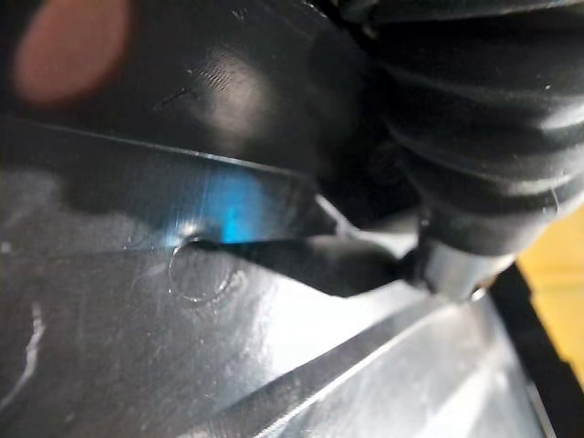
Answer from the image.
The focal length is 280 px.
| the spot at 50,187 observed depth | 7.2 cm |
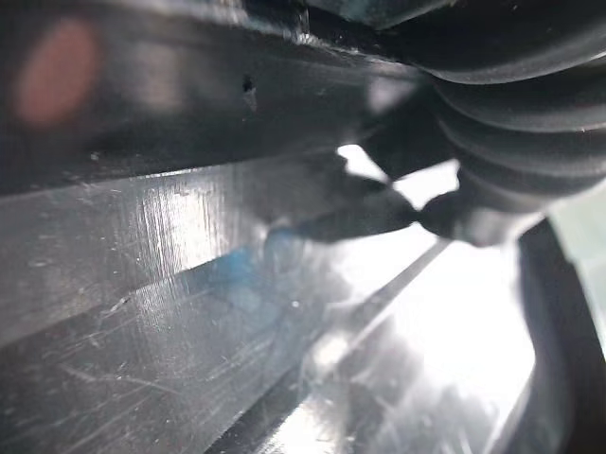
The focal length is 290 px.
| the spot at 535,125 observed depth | 6.1 cm |
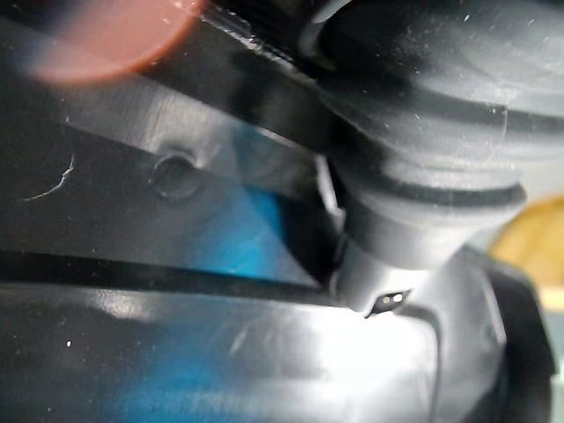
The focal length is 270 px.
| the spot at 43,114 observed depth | 7.0 cm |
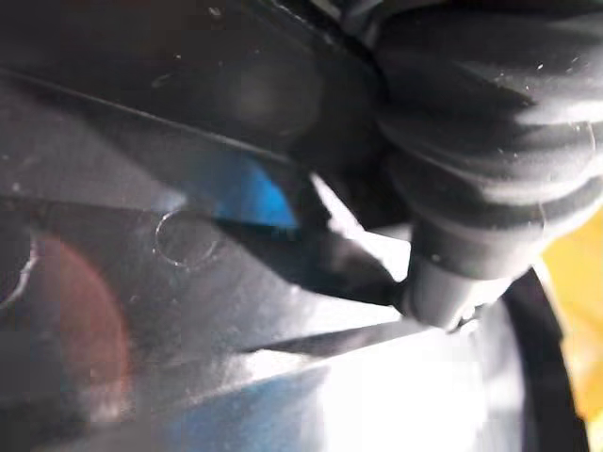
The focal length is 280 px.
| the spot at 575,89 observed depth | 6.3 cm |
